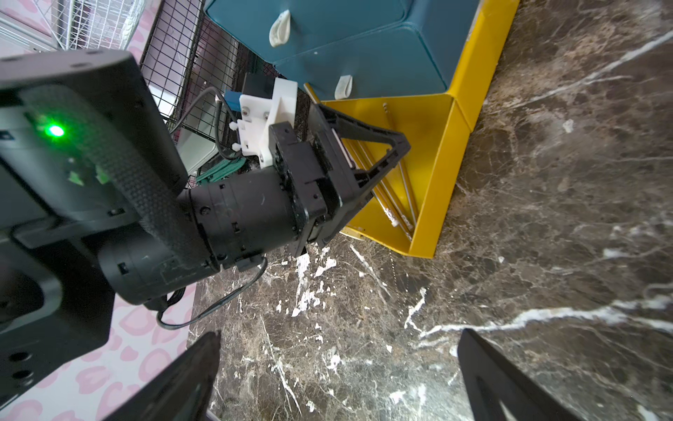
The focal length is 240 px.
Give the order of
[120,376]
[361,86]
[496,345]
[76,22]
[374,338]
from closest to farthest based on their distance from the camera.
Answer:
[496,345] → [361,86] → [374,338] → [76,22] → [120,376]

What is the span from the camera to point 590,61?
0.200m

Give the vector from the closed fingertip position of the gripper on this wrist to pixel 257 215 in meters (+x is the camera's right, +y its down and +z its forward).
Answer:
(-0.047, -0.048, 0.049)

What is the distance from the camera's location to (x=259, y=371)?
409 mm

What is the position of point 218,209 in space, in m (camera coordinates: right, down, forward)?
(-0.067, -0.001, 0.137)

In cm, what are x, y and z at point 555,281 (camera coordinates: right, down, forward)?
(17.6, 5.2, 18.7)

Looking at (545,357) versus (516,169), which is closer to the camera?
(545,357)

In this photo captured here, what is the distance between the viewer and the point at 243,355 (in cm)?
45.1

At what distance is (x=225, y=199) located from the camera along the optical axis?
0.140 m

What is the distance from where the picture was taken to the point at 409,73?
19.3cm

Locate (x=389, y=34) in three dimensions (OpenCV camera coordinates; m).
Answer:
(0.039, -0.112, 0.161)

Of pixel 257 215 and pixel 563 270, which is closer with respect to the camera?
pixel 257 215

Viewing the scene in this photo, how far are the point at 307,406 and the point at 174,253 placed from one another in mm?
313

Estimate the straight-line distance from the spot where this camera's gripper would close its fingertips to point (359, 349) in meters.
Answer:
0.224

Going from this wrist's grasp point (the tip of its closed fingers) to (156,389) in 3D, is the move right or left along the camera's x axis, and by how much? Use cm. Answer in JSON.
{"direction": "left", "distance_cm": 5.1}

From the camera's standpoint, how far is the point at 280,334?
1.283 ft

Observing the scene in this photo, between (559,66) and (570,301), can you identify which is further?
(559,66)

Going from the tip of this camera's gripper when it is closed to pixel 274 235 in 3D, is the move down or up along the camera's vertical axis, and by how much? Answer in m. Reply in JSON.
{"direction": "up", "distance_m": 0.036}

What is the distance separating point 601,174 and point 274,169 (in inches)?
9.77

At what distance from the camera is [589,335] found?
169 mm

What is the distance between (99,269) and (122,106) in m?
0.078

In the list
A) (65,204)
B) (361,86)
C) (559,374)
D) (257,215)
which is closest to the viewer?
(65,204)

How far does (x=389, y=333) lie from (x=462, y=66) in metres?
0.257

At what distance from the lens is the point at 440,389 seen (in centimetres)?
22.4

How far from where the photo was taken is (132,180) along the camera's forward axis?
9.3 centimetres

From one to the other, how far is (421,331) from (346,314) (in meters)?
0.101

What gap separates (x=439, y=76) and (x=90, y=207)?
22.6 cm
